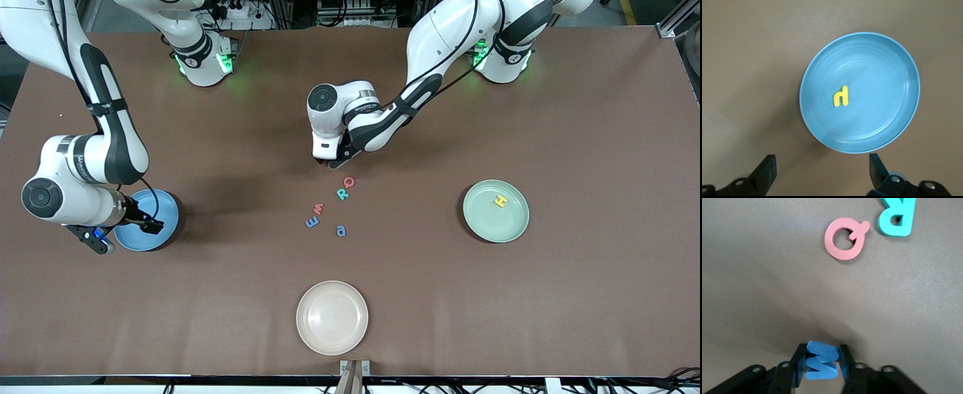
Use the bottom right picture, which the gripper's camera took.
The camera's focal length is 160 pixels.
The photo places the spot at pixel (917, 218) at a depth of 12.6 centimeters.
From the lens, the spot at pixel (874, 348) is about 15.1 centimeters away.
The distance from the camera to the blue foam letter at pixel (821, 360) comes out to 14.9 centimeters.
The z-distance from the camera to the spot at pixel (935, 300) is 13.8 centimeters.
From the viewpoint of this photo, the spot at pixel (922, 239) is 12.9 centimeters away.
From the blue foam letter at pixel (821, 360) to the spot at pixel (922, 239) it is 13.8 centimeters.
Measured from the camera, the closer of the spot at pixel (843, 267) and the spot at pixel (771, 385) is the spot at pixel (771, 385).
